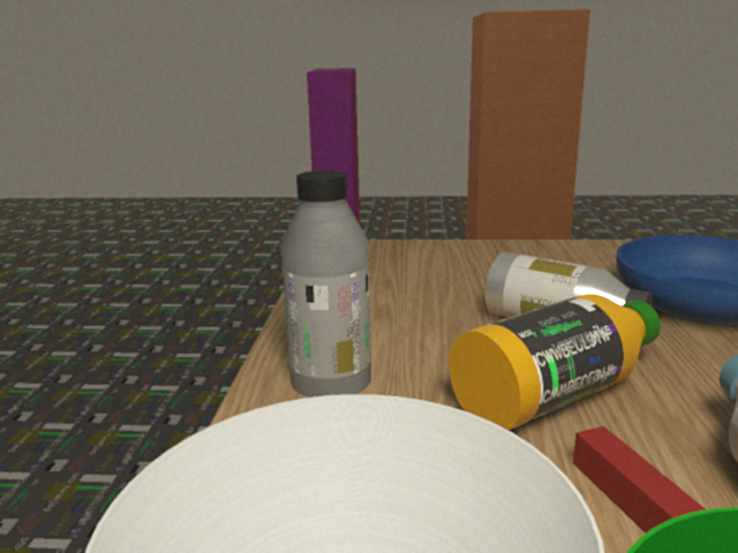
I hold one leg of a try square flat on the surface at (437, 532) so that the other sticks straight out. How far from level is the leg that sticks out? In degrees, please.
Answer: 35
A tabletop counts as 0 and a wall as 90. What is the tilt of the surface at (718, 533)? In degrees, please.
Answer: 90
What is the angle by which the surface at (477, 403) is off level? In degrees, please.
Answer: 90
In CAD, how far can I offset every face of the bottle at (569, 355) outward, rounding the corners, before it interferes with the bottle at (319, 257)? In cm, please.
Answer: 5.5
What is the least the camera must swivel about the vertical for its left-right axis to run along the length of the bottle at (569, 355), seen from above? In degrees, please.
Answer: 33
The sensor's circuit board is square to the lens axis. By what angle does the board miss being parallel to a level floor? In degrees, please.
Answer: 70
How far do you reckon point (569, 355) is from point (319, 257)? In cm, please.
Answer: 15.0
